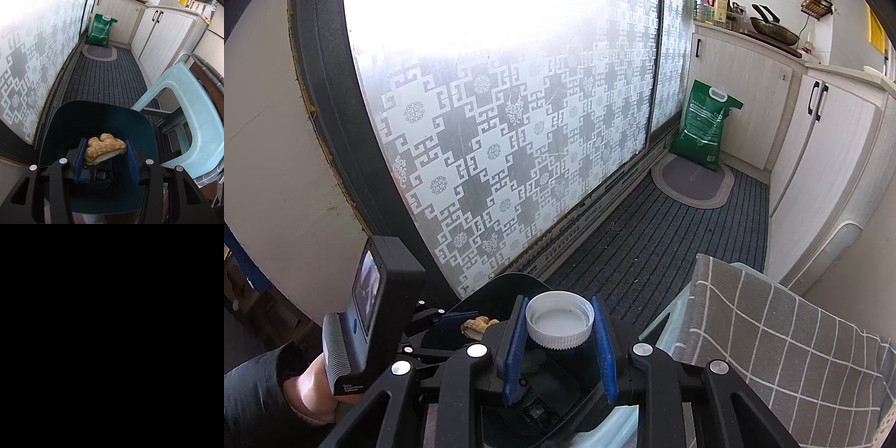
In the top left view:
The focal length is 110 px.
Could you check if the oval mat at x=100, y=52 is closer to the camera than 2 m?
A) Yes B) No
A)
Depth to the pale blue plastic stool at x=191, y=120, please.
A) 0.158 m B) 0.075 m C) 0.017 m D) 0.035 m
A)
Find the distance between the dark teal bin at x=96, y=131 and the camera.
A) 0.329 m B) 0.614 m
A)
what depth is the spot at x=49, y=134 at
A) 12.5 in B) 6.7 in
B)
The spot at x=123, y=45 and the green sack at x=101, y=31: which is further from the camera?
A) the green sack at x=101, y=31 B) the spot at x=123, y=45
B)
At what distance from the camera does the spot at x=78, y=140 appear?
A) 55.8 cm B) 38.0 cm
B)
